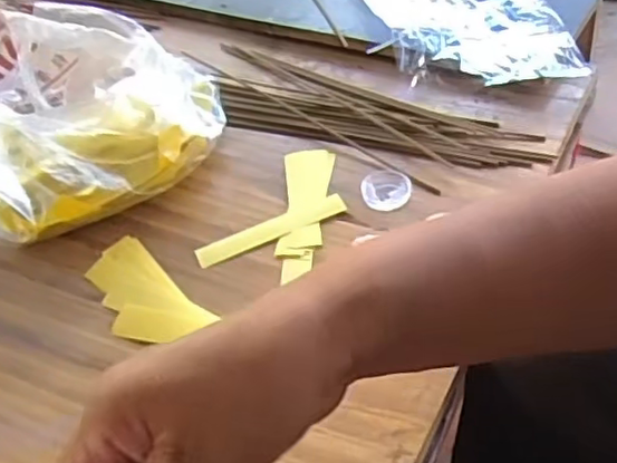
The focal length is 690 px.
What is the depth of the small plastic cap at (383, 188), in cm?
52.7
